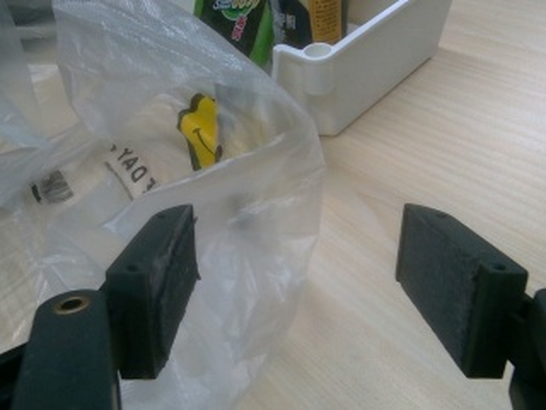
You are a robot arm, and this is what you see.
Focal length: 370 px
closer: the spot at pixel [161, 122] or the spot at pixel [65, 284]: The spot at pixel [65, 284]
d(the spot at pixel [413, 99], the spot at pixel [161, 122]): 208 millimetres
the spot at pixel [526, 303] depth: 70 millimetres
the spot at pixel [323, 69] z distance from camera: 216 millimetres
estimated 3D distance, the spot at pixel [348, 243] to the spot at pixel [526, 303]: 155 millimetres
more distant: the spot at pixel [348, 243] or the spot at pixel [441, 106]: The spot at pixel [441, 106]
